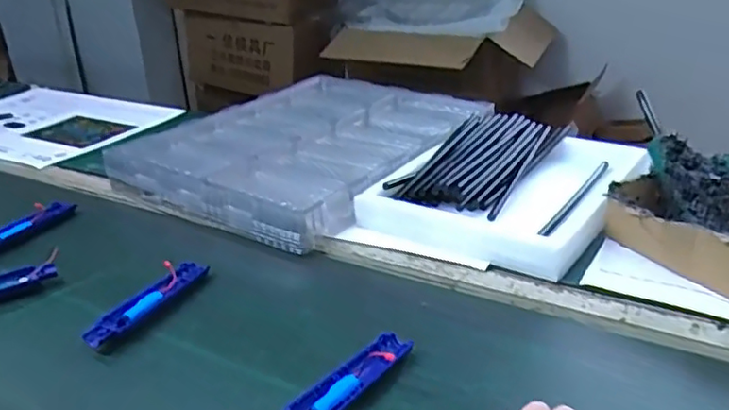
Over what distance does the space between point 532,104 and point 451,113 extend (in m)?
1.100

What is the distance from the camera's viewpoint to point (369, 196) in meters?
0.861

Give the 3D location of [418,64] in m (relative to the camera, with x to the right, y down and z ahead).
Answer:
(0.180, -0.466, 2.096)

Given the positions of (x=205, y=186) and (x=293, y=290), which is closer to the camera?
(x=293, y=290)

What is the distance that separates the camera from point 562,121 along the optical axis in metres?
2.114

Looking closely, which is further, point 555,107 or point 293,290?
point 555,107

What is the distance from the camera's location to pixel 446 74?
81.25 inches

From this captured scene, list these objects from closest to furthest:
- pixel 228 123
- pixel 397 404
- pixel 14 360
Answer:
pixel 397 404, pixel 14 360, pixel 228 123

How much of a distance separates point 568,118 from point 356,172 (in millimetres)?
1390

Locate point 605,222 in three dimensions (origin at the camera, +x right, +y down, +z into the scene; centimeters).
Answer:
(30.0, 2.2, 78.4)

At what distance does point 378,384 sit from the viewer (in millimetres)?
579

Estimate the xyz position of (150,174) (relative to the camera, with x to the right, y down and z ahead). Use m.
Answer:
(-0.326, -0.047, 0.961)

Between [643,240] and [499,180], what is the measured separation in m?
0.221

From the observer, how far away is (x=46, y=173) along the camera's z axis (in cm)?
115.8

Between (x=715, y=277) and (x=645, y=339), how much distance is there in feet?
0.374

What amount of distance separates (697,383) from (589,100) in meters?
1.713

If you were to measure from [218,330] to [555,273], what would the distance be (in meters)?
0.383

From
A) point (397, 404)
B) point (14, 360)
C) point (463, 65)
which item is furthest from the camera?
point (463, 65)

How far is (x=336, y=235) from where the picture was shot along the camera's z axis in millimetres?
850

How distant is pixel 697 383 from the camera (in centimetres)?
57.7

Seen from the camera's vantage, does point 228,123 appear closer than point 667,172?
No

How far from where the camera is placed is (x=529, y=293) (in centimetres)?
70.7

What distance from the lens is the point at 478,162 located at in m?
0.914
